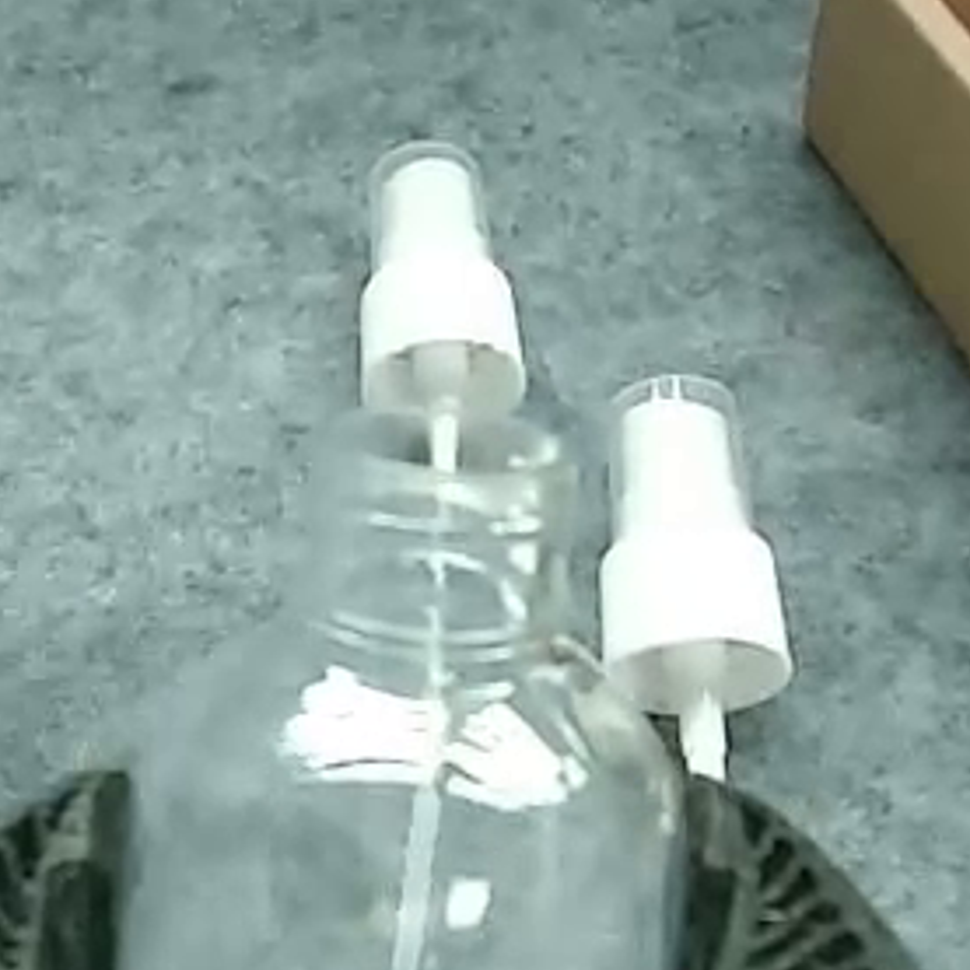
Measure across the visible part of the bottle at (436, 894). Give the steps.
Physical size ~ 3.8 cm
Edges: (132, 876), (663, 909)
Apparent size = sqrt((663 - 132)**2 + (909 - 876)**2) = 532 px
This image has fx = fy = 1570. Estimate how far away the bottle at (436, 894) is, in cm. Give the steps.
Depth = focal length * physical size / apparent size = 1570 * 3.8 / 532 = 11.2 cm
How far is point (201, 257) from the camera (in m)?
0.248
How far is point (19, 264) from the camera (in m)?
0.250
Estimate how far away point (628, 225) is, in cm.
24.3
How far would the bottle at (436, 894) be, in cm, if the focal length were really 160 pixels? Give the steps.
Depth = focal length * physical size / apparent size = 160 * 3.8 / 532 = 1.1 cm
